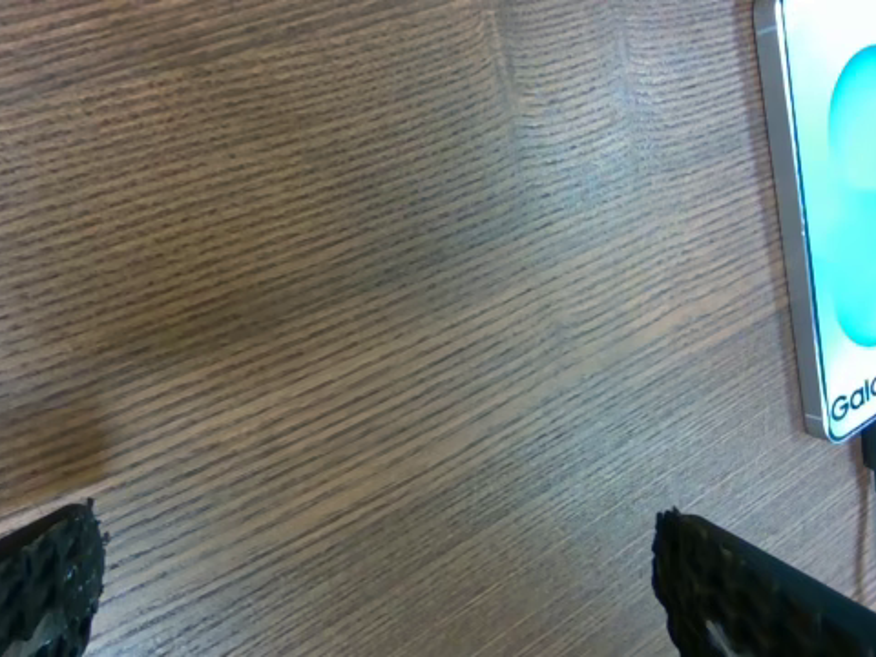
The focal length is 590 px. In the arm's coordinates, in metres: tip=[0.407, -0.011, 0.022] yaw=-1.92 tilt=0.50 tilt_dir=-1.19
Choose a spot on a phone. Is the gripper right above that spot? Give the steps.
Phone: at (849, 52)
Going straight down, the gripper lands at: (322, 465)
Gap right in the picture ≈ 0.155 m
Gap up in the picture ≈ 0.105 m
Picture right, in the arm's axes = (cos(yaw), sin(yaw)) = (cos(-1.92), sin(-1.92)) = (-0.342, -0.940)
Picture up, in the arm's axes = (-sin(yaw), cos(yaw)) = (0.940, -0.342)
Move = gap right * picture right + gap up * picture up = 0.155 * (-0.342, -0.940) + 0.105 * (0.940, -0.342) = (0.046, -0.182) m
New position = tip + move = (0.407, -0.011) + (0.046, -0.182) = (0.453, -0.193) m
Distance to move = sqrt(0.046^2 + (-0.182)^2) = 0.188 m
Lined up (within 0.02 m)? 0.188 >= 0.02, so no
